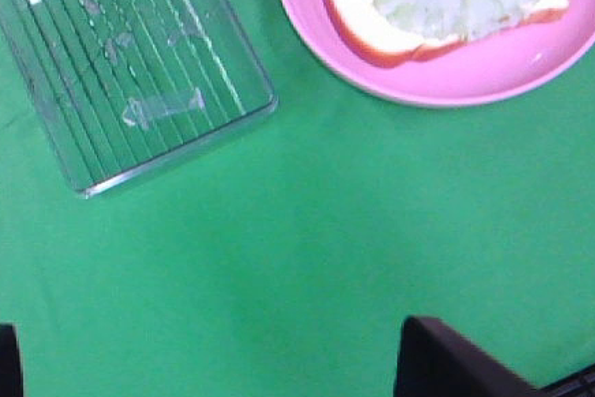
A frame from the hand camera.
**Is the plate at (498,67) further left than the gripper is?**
No

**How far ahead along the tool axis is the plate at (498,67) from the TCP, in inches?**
~12.7 inches

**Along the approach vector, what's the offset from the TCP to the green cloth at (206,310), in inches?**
~10.3 inches

